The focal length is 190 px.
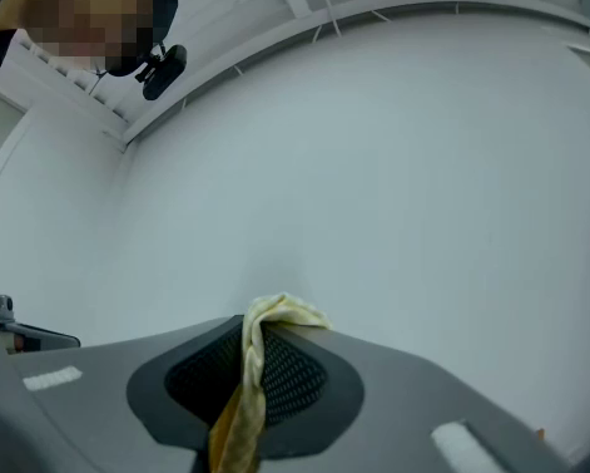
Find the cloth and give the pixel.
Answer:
[238, 408]

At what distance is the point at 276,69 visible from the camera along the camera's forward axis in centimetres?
92.4

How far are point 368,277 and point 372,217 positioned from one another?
169 millimetres

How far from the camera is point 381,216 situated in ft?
1.75

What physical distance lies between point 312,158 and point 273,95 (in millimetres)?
514

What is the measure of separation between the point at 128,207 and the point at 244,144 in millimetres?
1008

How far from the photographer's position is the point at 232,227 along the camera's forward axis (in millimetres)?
681

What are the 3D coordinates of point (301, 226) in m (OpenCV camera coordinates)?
(0.020, -0.031, 0.600)

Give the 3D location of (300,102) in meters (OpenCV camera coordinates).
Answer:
(0.044, -0.616, 0.768)

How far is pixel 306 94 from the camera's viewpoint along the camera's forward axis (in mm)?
771

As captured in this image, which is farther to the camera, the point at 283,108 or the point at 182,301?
the point at 283,108

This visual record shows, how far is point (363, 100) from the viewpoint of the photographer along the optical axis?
26.08 inches

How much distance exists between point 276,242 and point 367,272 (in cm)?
28.7

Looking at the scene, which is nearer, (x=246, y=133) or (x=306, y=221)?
(x=306, y=221)

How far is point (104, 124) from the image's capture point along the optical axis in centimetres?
101.3

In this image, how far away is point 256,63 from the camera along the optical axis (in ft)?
3.40

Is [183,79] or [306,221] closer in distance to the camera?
[306,221]

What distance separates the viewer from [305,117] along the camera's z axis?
0.73 m
